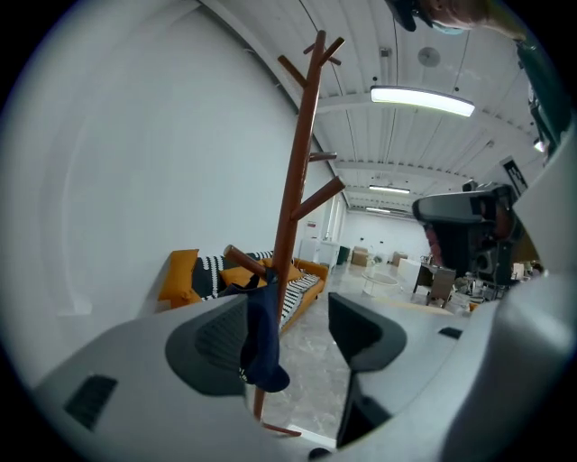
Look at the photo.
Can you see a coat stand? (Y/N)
Y.
